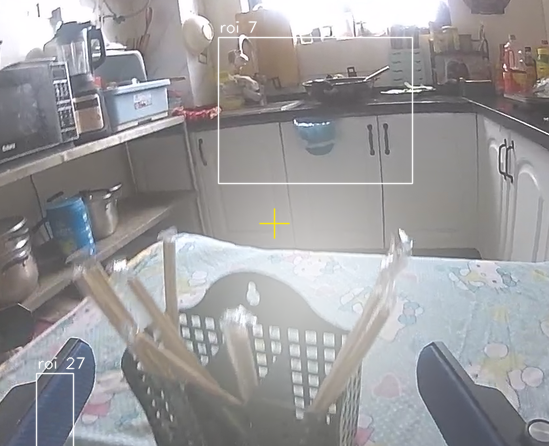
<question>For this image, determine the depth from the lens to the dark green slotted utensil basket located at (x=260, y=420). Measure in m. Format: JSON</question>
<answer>{"result_m": 0.25}</answer>
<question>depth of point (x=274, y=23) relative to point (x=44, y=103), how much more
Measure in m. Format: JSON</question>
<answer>{"result_m": 0.98}</answer>
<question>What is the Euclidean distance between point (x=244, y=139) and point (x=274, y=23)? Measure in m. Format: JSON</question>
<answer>{"result_m": 0.78}</answer>
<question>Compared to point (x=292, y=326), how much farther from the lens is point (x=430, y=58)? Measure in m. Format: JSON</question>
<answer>{"result_m": 1.52}</answer>
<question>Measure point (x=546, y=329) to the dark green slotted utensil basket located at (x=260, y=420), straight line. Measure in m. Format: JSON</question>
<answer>{"result_m": 0.37}</answer>
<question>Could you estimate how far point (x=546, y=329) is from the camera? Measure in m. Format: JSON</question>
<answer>{"result_m": 0.40}</answer>
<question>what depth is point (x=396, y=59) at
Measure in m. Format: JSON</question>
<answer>{"result_m": 1.90}</answer>
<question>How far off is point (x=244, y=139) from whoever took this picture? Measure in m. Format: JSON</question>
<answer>{"result_m": 1.72}</answer>
